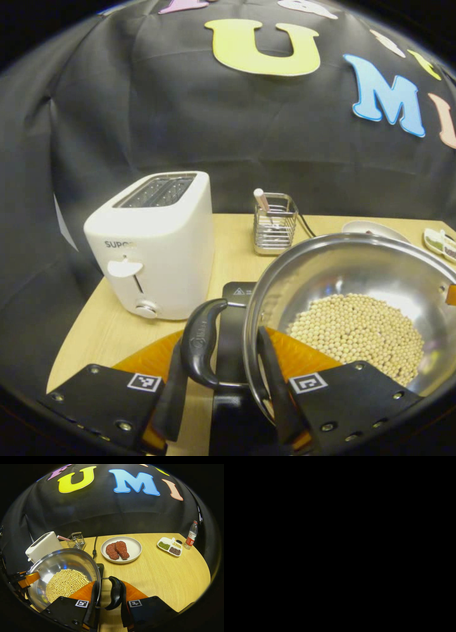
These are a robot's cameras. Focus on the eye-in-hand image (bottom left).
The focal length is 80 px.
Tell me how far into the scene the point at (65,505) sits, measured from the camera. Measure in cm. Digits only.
40.0
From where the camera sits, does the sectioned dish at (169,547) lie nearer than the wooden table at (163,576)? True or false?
false
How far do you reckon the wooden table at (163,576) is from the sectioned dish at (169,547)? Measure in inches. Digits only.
8.4
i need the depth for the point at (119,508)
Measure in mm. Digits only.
452
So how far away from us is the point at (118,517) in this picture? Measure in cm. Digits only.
49.5
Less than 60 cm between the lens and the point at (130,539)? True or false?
true
